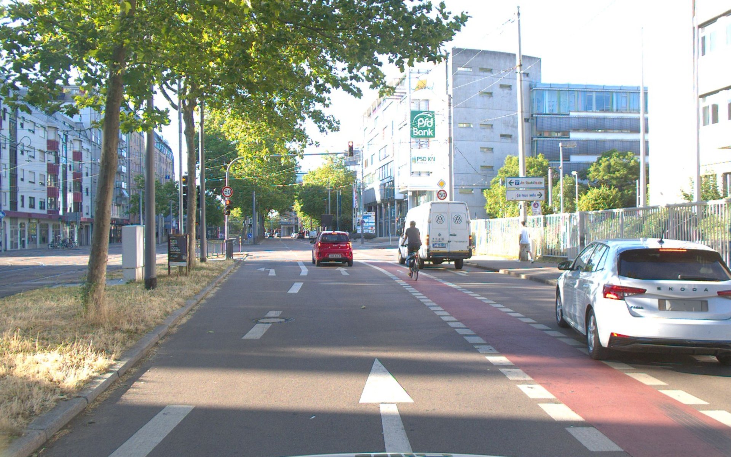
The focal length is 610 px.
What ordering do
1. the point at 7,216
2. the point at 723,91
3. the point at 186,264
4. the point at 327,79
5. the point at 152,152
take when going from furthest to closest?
the point at 7,216, the point at 723,91, the point at 186,264, the point at 152,152, the point at 327,79

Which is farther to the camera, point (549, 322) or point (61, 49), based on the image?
point (549, 322)

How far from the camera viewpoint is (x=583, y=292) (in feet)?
27.0

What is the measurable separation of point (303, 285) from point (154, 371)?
10371 millimetres

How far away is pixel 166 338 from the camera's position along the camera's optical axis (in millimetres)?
8582

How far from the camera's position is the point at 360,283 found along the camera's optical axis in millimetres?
17375

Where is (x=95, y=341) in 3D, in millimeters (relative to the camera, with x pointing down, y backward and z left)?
(1334, -7345, 3300)

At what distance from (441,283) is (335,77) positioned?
7.71m

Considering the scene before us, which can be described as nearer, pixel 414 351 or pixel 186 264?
pixel 414 351

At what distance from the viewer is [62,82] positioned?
29.2 ft

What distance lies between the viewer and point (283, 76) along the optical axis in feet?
34.6

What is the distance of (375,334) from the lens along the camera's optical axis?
8946 millimetres

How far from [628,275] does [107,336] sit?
20.7ft

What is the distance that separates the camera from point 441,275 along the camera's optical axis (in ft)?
69.8

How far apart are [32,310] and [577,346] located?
8286 mm

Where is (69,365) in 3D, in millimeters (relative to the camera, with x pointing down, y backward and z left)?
(1356, -6202, 3045)

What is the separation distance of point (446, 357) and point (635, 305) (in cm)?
220

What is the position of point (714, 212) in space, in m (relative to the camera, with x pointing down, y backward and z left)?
(-0.30, -15.56, -8.69)

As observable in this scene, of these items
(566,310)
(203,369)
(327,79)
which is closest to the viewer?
(203,369)

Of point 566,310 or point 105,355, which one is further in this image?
point 566,310

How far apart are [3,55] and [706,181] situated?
123ft

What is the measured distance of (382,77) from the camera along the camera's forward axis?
11862mm

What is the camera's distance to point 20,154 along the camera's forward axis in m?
67.1
